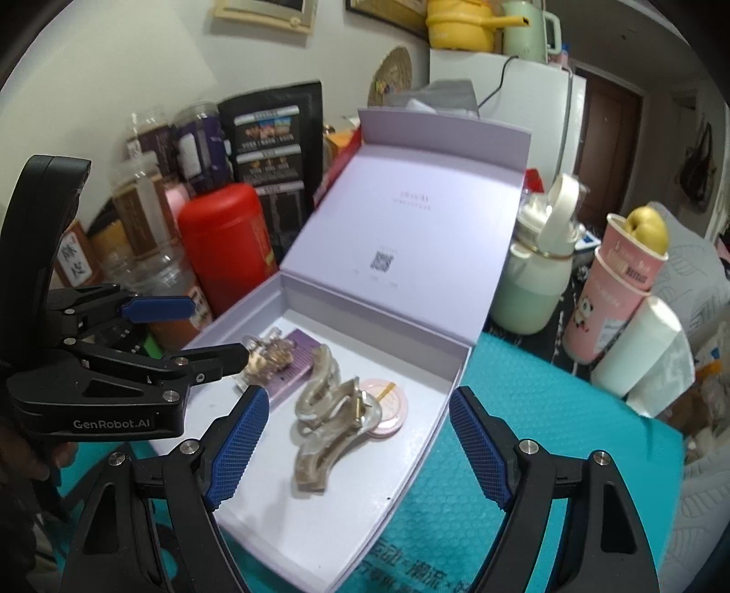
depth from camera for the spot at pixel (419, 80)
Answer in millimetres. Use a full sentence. From the lens, the spot at pixel (419, 80) is about 703 mm away.
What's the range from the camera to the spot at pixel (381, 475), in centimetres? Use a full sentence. The spot at pixel (381, 475) sits 19.7 cm from the camera.
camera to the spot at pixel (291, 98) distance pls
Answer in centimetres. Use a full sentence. The spot at pixel (291, 98) is at a depth of 26.8 cm.
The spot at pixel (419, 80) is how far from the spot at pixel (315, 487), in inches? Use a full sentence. The segment joining the spot at pixel (315, 487) and the spot at pixel (419, 80) has a length of 42.6 in.
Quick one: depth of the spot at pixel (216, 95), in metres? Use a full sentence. Relative to the camera, the spot at pixel (216, 95) sits at a depth of 0.326 m.
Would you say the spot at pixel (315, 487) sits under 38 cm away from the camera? yes
